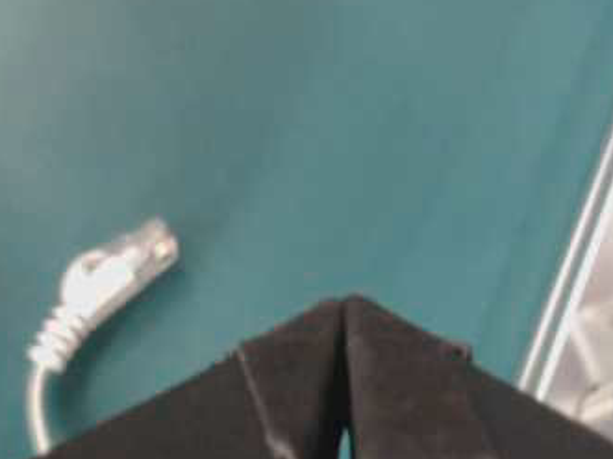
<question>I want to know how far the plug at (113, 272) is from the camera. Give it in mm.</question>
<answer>About 258 mm.</answer>
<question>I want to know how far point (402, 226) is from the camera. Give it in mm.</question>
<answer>About 280 mm.</answer>
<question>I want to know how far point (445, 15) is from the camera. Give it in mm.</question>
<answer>About 301 mm.</answer>
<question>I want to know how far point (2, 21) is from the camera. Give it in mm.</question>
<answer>About 288 mm.</answer>
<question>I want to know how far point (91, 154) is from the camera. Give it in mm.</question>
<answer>About 279 mm.</answer>
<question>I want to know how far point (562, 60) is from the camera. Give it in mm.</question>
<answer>About 299 mm.</answer>
